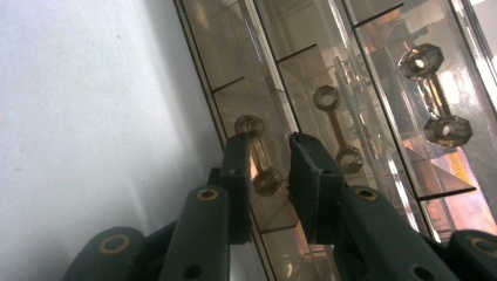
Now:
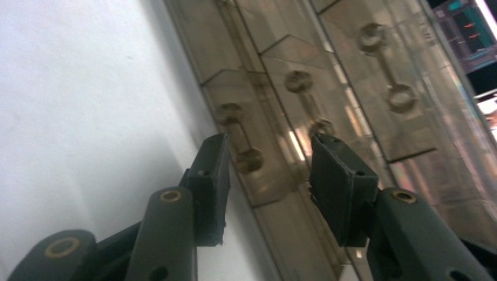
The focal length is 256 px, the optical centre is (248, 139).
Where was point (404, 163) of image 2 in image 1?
[437, 201]
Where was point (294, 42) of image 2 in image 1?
[321, 54]
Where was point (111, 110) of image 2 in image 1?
[88, 107]
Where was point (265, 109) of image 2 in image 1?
[277, 127]
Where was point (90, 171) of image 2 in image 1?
[49, 199]
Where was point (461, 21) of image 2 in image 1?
hidden
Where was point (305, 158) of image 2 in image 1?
hidden
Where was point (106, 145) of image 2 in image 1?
[76, 158]
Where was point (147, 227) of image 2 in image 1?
on the gripper
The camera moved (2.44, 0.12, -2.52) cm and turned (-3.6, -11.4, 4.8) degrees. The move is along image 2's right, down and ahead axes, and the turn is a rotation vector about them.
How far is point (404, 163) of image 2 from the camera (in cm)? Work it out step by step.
Same point in image 1: (437, 201)
Lens distortion: small
Without the rotation = (437, 201) rotated by (3.6, 11.4, -4.8) degrees = (532, 173)
Parallax in x = 532 − 404 = 128 px
Pixels from centre = 532 − 248 = 284 px
Depth = (focal length × move right − pixels from centre × move ahead) / parallax = (256 × 2.44 − 284 × (-2.52)) / 128 = (624.64 − (-715.68)) / 128 = 1340.32 / 128 = 10.5 cm
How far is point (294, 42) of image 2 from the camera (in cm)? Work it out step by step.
Same point in image 1: (321, 54)
Lens distortion: small
Without the rotation = (321, 54) rotated by (3.6, 11.4, -4.8) degrees = (374, 19)
Parallax in x = 374 − 294 = 80 px
Pixels from centre = 374 − 248 = 126 px
Depth = (focal length × move right − pixels from centre × move ahead) / parallax = (256 × 2.44 − 126 × (-2.52)) / 80 = (624.64 − (-317.52)) / 80 = 942.16 / 80 = 11.8 cm
